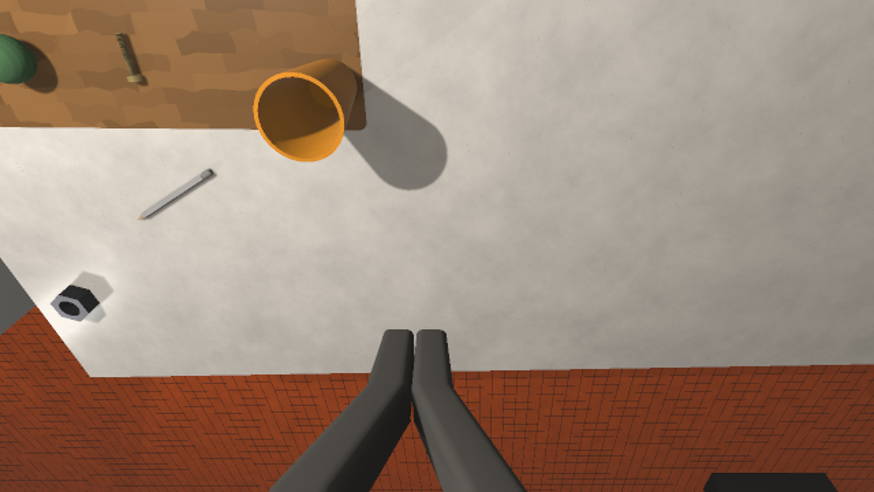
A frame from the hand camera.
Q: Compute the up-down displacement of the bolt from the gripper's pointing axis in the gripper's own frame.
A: up: 34 mm
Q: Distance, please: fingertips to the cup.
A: 312 mm
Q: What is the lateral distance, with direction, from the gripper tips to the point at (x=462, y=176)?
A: right: 24 mm
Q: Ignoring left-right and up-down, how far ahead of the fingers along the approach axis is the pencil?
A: 317 mm
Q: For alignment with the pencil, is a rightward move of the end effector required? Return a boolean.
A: false
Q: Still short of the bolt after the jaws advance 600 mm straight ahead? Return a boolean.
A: false
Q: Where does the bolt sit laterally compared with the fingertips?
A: left: 274 mm
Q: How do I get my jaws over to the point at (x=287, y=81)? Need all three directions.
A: left: 117 mm, up: 27 mm and forward: 259 mm
